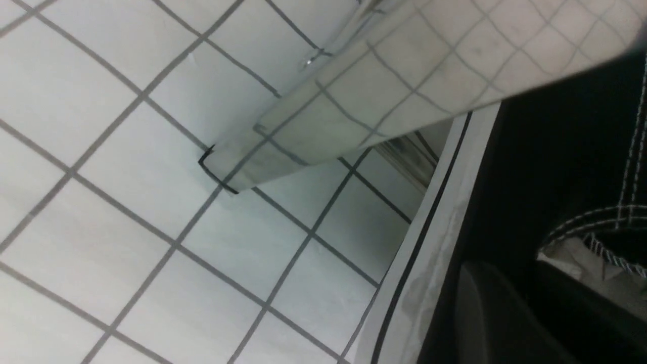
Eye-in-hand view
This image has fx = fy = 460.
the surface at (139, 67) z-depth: 7.4 inches
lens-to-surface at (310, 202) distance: 8.7 inches
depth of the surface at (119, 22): 7.4 inches
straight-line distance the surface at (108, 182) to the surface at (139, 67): 1.9 inches
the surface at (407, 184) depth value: 9.8 inches
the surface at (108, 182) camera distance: 7.1 inches
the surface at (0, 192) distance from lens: 6.4 inches
